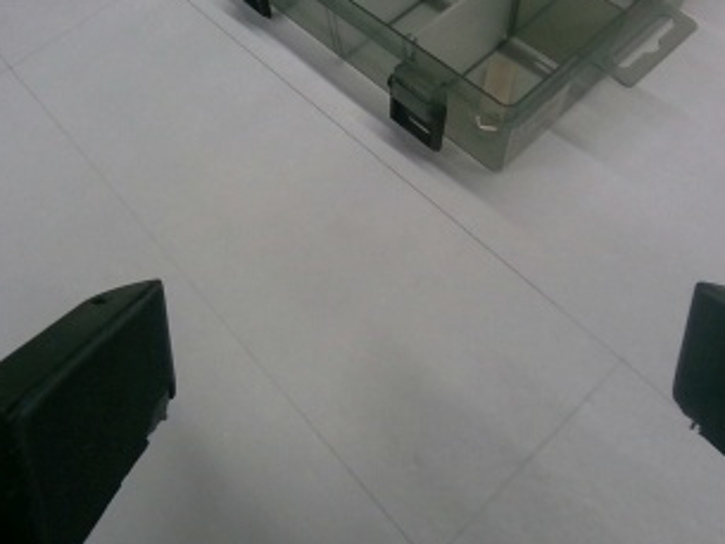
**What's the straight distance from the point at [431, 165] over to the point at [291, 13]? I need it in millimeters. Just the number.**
107

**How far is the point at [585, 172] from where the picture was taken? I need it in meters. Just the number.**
0.206

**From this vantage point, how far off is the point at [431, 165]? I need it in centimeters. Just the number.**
21.5

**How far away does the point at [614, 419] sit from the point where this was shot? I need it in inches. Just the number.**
6.6

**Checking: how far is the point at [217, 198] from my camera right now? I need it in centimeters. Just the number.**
22.1

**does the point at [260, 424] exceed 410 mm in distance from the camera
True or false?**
False

